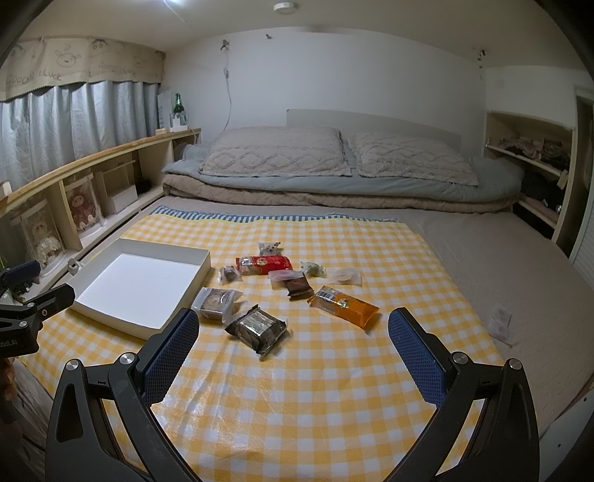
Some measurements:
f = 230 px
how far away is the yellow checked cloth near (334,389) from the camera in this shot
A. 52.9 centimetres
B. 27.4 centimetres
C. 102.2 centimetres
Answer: B. 27.4 centimetres
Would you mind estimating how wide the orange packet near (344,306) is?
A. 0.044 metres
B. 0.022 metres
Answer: A. 0.044 metres
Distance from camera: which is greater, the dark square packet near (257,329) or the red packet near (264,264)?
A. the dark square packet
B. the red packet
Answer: B. the red packet
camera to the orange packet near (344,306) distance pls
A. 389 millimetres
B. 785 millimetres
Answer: A. 389 millimetres
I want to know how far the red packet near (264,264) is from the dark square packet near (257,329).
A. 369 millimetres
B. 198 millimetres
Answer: B. 198 millimetres
